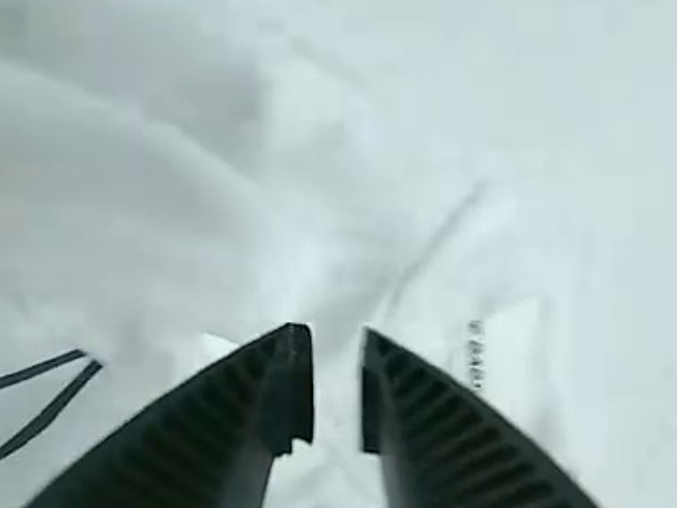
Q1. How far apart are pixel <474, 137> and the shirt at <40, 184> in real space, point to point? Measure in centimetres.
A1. 10.2 centimeters

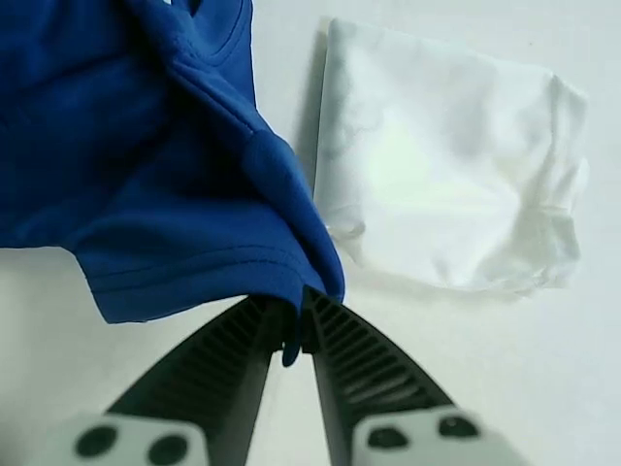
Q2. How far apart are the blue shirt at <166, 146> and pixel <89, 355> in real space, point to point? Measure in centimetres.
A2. 10.2 centimeters

